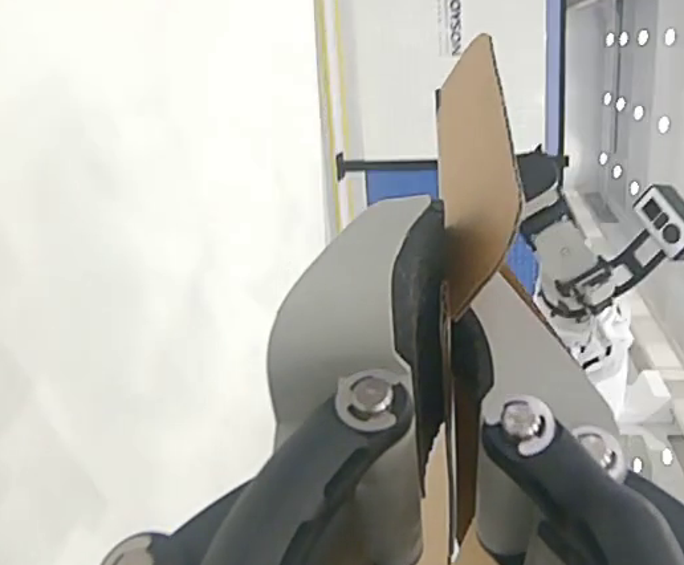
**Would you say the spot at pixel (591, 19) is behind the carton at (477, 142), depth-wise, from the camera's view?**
Yes

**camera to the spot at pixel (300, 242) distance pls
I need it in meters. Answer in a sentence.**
The estimated depth of the spot at pixel (300, 242) from the camera is 0.669 meters.

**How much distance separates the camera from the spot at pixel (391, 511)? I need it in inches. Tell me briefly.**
The depth of the spot at pixel (391, 511) is 3.6 inches.

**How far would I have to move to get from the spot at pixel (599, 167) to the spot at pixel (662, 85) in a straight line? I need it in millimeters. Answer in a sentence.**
A straight line from the spot at pixel (599, 167) to the spot at pixel (662, 85) would be 1117 millimeters long.

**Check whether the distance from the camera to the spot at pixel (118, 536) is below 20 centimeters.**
No

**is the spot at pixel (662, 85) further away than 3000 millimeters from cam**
Yes

